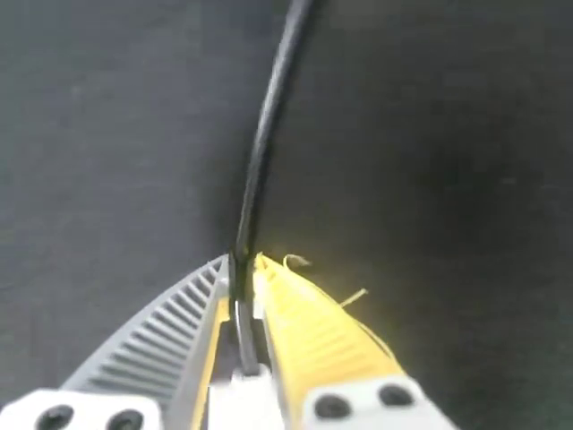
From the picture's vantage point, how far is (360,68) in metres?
0.099

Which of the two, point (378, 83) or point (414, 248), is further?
point (414, 248)

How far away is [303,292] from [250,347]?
0.034 m

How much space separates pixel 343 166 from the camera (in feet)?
0.363

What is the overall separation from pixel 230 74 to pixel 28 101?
5.0 cm

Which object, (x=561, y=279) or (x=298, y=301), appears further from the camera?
(x=561, y=279)

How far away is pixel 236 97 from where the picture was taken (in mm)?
101

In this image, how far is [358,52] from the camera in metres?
0.097

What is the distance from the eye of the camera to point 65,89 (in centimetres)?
9.9

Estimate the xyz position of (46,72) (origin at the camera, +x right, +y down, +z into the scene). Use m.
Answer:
(-0.055, -0.032, 0.097)

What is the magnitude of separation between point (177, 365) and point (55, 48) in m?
0.077

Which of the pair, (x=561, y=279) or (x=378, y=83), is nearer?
(x=378, y=83)

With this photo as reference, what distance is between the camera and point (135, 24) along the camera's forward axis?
0.093 meters

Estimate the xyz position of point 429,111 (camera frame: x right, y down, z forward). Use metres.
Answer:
(0.039, -0.025, 0.104)

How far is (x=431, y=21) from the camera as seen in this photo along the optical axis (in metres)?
0.095

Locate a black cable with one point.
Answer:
[269,135]

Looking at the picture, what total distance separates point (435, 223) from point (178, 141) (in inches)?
2.99

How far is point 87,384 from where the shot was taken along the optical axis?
8.0 cm
